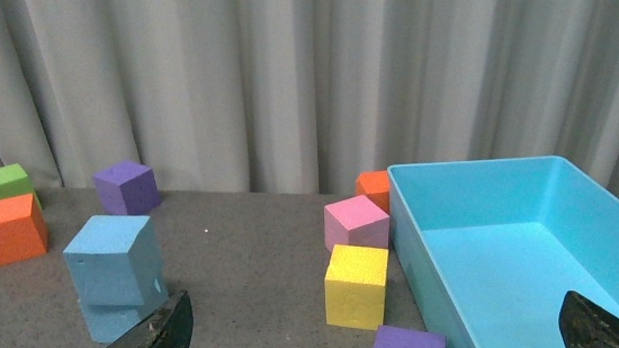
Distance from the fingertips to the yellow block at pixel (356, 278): 33 centimetres.
